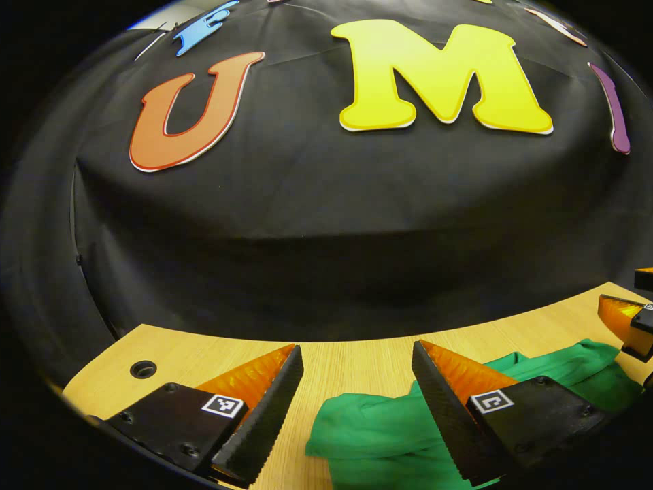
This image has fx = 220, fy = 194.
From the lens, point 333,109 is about 26.6cm away.
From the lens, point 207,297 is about 35.4cm away.
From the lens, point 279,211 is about 28.9cm away.
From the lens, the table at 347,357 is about 25.9cm away.
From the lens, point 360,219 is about 27.5cm away.
